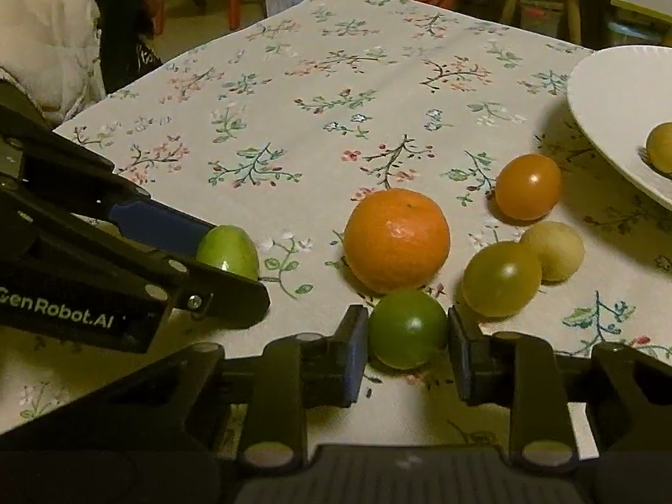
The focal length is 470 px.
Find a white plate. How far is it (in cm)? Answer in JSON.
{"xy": [620, 91], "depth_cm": 26.6}
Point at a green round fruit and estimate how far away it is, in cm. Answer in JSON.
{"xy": [409, 330], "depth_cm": 13.9}
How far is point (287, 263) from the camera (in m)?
0.202
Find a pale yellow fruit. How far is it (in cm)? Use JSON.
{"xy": [557, 244], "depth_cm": 18.3}
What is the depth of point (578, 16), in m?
1.114
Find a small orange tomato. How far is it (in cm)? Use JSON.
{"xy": [529, 186], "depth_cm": 20.9}
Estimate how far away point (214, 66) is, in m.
0.360
